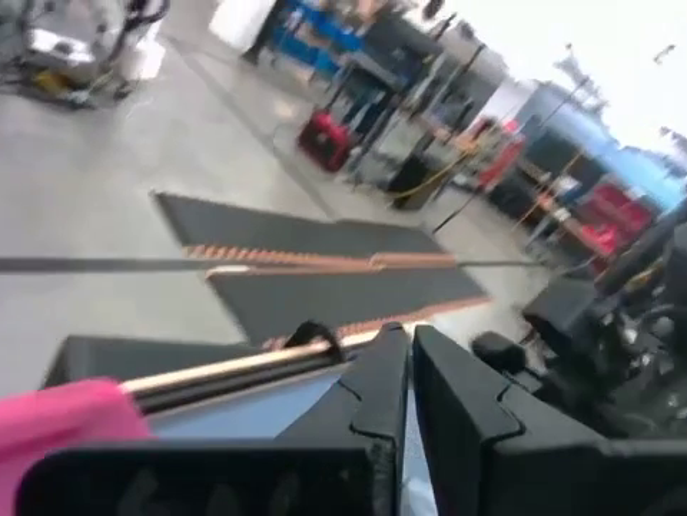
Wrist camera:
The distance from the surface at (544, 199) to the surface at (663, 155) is 4.0 feet.
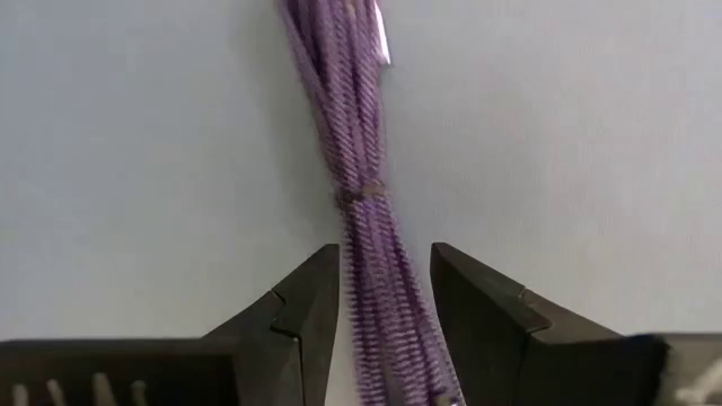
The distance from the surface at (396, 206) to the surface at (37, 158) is 0.4 feet.
